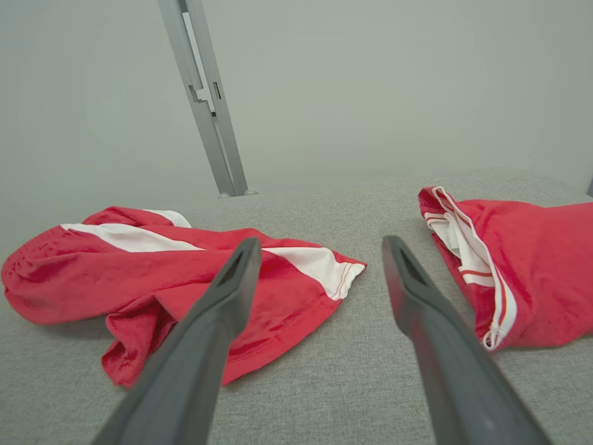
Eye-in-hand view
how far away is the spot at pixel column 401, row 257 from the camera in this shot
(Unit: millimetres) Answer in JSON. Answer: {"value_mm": 96}
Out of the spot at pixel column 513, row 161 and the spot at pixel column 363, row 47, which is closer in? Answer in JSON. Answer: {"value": "spot at pixel column 363, row 47"}
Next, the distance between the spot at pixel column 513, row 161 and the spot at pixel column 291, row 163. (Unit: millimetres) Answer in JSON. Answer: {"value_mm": 555}
